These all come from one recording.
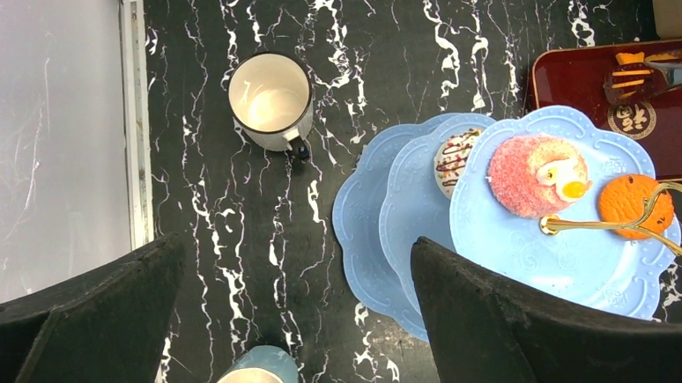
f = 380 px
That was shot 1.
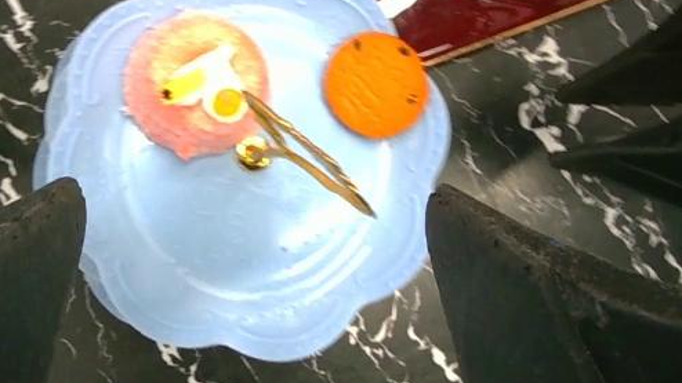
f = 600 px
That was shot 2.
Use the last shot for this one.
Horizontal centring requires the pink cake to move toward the right.
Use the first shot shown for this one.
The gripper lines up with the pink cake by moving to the right.
